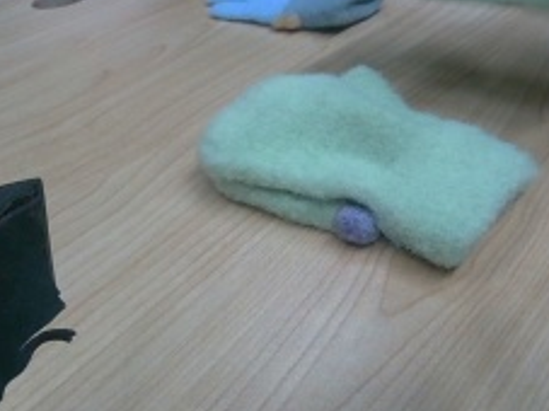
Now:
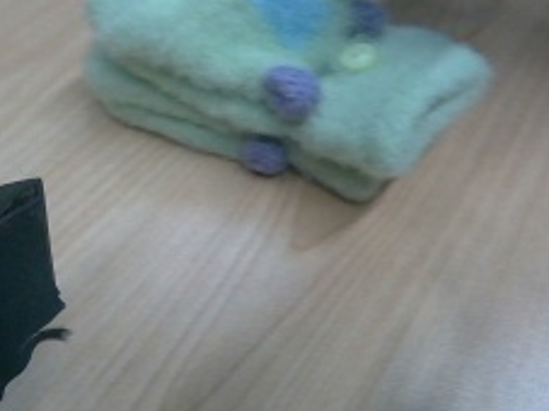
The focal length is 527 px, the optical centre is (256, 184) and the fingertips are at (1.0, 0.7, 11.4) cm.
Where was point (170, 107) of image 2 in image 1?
[269, 184]
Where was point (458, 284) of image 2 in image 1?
out of view
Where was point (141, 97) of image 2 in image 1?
[245, 176]
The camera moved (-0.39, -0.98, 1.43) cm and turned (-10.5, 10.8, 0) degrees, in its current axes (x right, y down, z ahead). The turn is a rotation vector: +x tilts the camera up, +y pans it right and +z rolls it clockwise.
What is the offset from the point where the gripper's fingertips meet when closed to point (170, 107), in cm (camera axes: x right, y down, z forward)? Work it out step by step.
Match in image 1: (269, 184)
Lens distortion: small
Corrected for the turn = (269, 184) rotated by (10.5, -10.8, 0) degrees = (168, 85)
Disparity in y = 85 − 107 = -22 px
Pixels from centre = 85 − 184 = -99 px
Depth = (focal length × move down − pixels from centre × move ahead) / disparity = (527 × (-0.98) − (-99) × 1.43) / (-22) = (-516.46 − (-141.57)) / (-22) = -374.89 / (-22) = 17.0 cm
Right of the camera = (x − centre x) × depth / focal length = (170 − 256) × 17.0 / 527 = -2.8 cm
Down from the camera = (y − centre y) × depth / focal length = (107 − 184) × 17.0 / 527 = -2.5 cm
From the fingertips = (right, down, depth) − fingertips = (-2.8, -2.5, 17.0) − (1.0, 0.7, 11.4) = (-3.8, -3.2, 5.6) cm
Is that point where the fingertips would close? no
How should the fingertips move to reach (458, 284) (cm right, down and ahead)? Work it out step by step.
Match in image 1: out of view, so can't triangulate
Depth ≈ 14.6 cm
Right of the camera = (x − centre x) × depth / focal length = (458 − 256) × 14.6 / 527 = 5.6 cm
Down from the camera = (y − centre y) × depth / focal length = (284 − 184) × 14.6 / 527 = 2.8 cm
From the fingertips = (right, down, depth) − fingertips = (5.6, 2.8, 14.6) − (1.0, 0.7, 11.4) = (4.6, 2.1, 3.2) cm
Is that point where the fingertips would close? no
